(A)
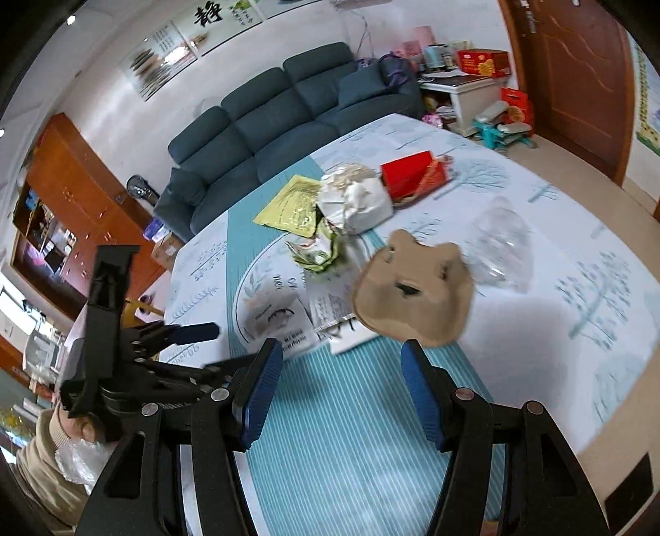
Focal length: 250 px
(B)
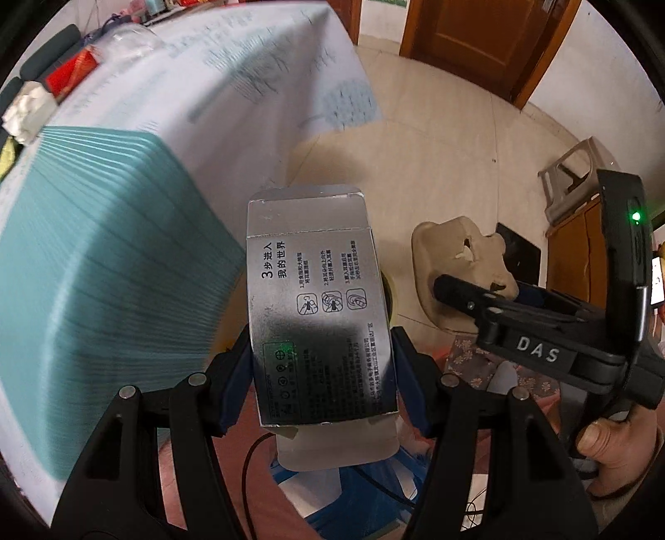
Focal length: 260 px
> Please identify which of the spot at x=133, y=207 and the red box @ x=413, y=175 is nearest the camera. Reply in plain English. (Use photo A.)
The red box @ x=413, y=175 is closer to the camera.
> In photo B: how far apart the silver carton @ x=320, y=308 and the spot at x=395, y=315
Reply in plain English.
It's about 0.87 meters.
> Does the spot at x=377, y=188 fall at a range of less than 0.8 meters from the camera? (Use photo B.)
nope
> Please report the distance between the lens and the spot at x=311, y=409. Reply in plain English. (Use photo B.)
That's 0.09 meters.
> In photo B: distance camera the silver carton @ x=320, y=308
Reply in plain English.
Roughly 0.11 meters from the viewpoint.
